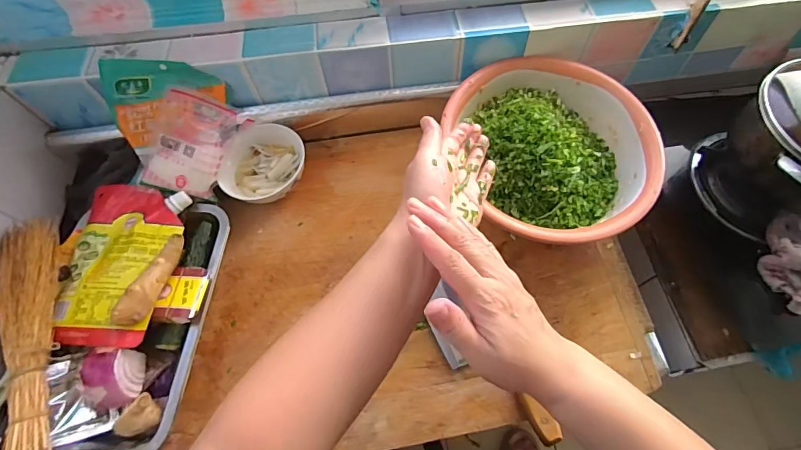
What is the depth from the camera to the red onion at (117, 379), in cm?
46.6
